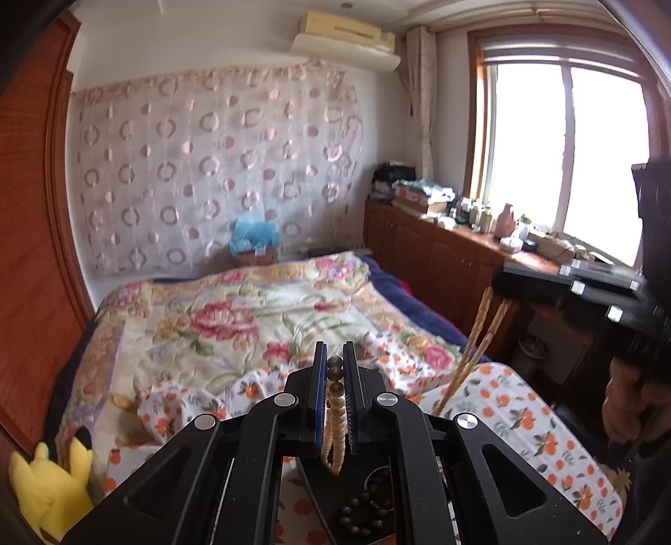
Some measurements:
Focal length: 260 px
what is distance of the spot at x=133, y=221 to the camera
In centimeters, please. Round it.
approximately 140 centimeters
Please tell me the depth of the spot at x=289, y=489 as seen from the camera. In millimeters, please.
approximately 222 millimeters
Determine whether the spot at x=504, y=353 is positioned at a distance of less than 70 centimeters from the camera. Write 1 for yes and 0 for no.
0
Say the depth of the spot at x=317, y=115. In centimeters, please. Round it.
approximately 166 centimeters
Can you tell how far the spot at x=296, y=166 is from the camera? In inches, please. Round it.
approximately 71 inches
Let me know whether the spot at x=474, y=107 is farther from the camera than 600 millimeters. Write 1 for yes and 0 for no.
1
